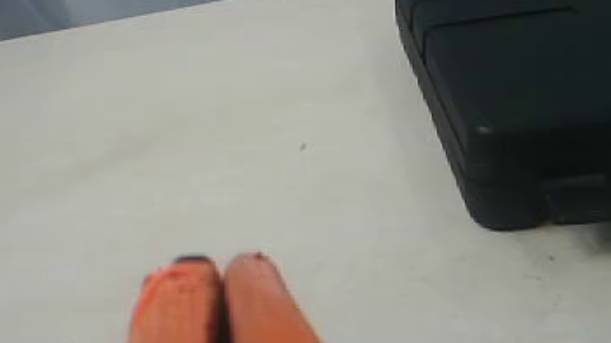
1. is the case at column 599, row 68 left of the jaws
No.
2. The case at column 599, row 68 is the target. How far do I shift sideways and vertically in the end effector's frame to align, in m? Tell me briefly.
It's 0.177m to the right and 0.060m down.
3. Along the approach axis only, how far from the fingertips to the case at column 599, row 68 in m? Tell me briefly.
Looks like 0.276m.
